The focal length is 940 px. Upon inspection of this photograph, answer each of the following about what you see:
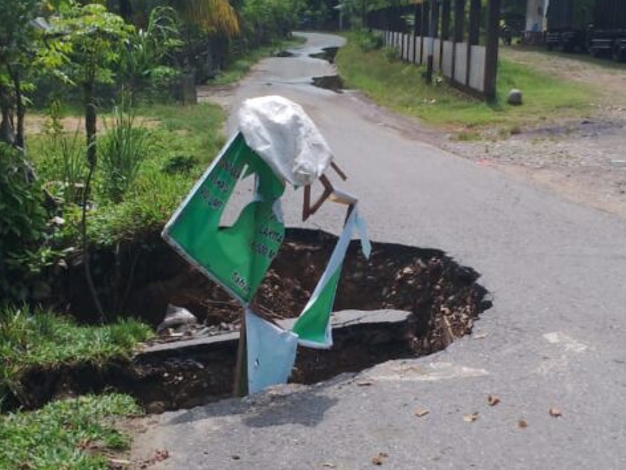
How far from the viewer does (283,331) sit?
18.1 ft

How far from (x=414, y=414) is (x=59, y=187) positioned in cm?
559

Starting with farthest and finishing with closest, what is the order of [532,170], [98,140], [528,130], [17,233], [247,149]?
[528,130] > [532,170] > [98,140] > [17,233] > [247,149]

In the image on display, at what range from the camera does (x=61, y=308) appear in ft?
26.3

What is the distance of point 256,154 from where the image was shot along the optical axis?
5178 mm

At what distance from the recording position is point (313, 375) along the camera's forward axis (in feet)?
22.0

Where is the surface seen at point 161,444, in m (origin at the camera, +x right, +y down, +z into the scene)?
(-0.73, 1.00, 4.53)

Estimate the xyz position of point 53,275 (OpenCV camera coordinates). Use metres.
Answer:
(-2.22, 0.35, 8.09)

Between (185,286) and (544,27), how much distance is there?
124 ft

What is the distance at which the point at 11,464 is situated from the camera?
14.1 feet

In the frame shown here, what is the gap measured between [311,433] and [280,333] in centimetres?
105

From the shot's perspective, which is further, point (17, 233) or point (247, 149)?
point (17, 233)

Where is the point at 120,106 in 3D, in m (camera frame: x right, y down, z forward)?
(-2.26, -1.50, 11.07)

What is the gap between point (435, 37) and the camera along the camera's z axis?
28.5m

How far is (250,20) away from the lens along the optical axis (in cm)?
4593

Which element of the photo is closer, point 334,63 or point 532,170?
point 532,170

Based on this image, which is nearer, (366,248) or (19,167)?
(366,248)

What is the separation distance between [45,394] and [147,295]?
2203 mm

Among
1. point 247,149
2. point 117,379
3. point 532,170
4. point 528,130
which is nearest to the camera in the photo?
point 247,149

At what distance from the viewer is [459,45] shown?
79.2ft

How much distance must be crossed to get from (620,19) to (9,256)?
2527 centimetres

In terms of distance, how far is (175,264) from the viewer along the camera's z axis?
334 inches

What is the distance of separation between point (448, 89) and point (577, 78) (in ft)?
11.7
